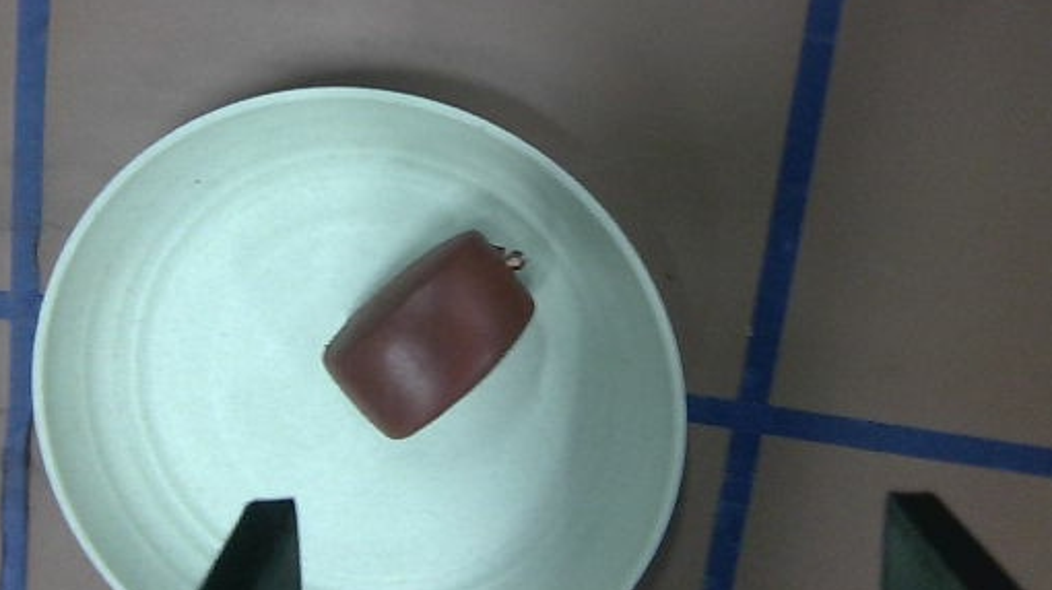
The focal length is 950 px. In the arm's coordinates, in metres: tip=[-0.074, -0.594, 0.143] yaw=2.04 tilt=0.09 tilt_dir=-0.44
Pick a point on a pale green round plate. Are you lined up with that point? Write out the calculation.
Pale green round plate: pixel (475, 543)
Where the gripper would land: (583, 294)
Error right in the image ≈ -0.034 m
Error up in the image ≈ -0.085 m
Image right, in the arm's axes = (cos(yaw), sin(yaw)) = (cos(2.04), sin(2.04)) = (-0.452, 0.892)
Image up, in the arm's axes = (-sin(yaw), cos(yaw)) = (-0.892, -0.452)
Move = error right × image right + error up × image up = -0.034 × (-0.452, 0.892) + (-0.085) × (-0.892, -0.452) = (0.091, 0.008) m
Target = tip + move = (-0.074, -0.594) + (0.091, 0.008) = (0.017, -0.586) m
Length of the move = √(0.091² + 0.008²) = 0.091 m
Lined up (within 0.02 m)? 0.091 ≥ 0.02, so no
